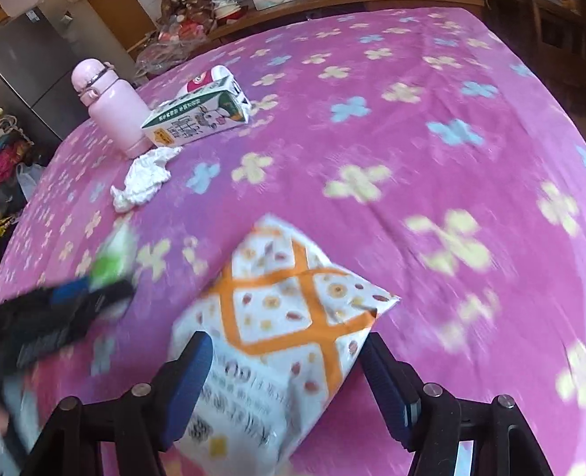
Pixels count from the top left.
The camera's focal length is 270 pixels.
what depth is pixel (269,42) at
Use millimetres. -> Looks like 434 mm.
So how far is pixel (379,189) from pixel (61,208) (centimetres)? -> About 56.1 cm.
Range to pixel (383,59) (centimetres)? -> Its depth is about 26.3 cm.
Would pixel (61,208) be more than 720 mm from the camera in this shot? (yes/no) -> no
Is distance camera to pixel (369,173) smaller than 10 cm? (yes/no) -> no
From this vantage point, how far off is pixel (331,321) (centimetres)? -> Roughly 11.4 cm.
